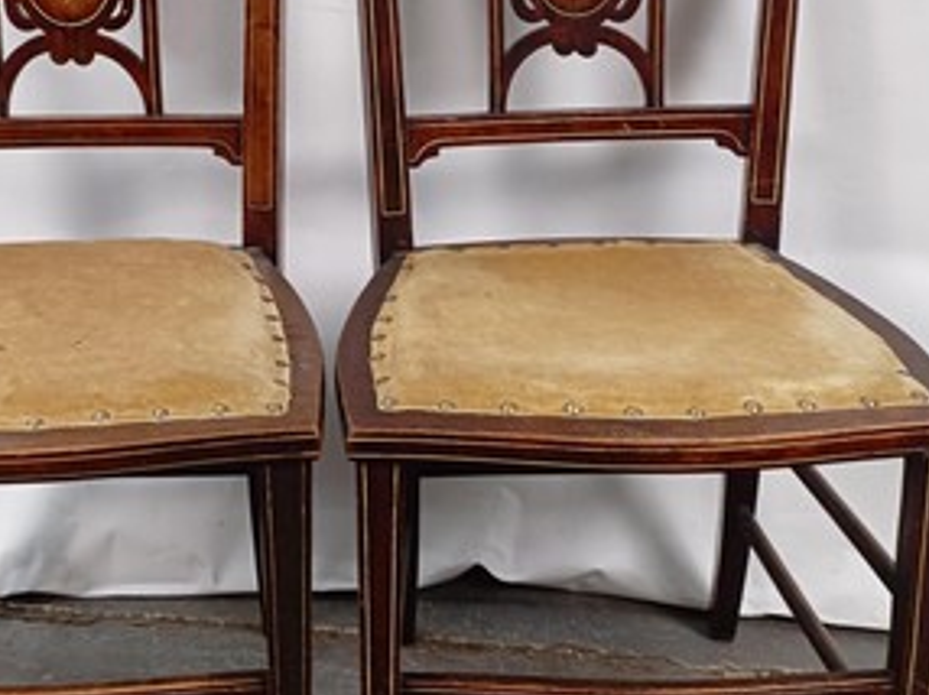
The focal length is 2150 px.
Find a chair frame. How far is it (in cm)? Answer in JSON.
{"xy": [592, 436], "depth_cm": 134.6}
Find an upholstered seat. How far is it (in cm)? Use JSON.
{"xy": [37, 339], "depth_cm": 144.3}
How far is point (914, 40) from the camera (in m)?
1.715
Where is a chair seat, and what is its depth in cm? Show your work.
Position in the image: (622, 332)
Endpoints: (375, 326), (914, 371)
Size in pixels = sqrt((914 - 375)^2 + (371 - 326)^2) = 541 px
Real size: about 36.3 cm
Distance from the camera = focal length * real size / size in pixels = 2150 * 36.3 / 541 = 144.3 cm
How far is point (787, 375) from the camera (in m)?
1.389
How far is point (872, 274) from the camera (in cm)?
178.1
